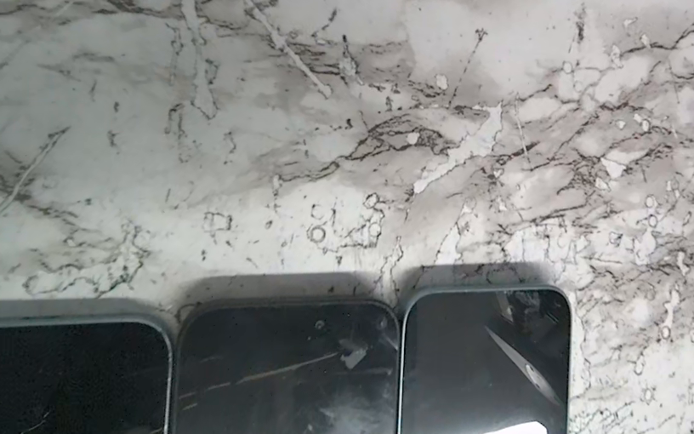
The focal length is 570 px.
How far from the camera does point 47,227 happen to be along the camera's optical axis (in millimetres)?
186

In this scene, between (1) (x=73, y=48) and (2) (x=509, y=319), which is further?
(2) (x=509, y=319)

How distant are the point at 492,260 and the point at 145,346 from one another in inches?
4.89

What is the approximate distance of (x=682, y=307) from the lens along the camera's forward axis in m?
0.248

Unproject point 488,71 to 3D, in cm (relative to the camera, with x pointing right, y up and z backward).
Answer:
(5.7, 5.4, -21.8)

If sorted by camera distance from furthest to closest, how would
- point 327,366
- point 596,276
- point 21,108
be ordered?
point 596,276, point 327,366, point 21,108

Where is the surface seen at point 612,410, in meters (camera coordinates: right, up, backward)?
(0.115, -0.077, -0.243)

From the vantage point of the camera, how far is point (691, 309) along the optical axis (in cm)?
25.0

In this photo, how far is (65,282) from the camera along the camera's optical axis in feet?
0.618

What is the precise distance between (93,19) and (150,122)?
0.034 m

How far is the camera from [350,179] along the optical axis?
8.17 inches

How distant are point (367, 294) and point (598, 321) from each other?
0.339 ft

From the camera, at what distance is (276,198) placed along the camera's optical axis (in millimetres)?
202

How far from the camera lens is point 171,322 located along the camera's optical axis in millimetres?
197

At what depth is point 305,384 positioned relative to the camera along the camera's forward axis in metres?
0.201

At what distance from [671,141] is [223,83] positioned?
7.70 inches

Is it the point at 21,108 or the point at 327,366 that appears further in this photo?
the point at 327,366

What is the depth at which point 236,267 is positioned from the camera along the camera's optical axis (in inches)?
7.91

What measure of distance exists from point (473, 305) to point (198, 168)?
0.107 metres

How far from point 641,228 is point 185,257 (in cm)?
18.7

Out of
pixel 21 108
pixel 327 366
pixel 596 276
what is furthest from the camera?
pixel 596 276

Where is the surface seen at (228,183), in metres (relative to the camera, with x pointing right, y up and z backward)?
(-0.037, 0.011, -0.198)

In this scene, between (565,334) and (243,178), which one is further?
(565,334)
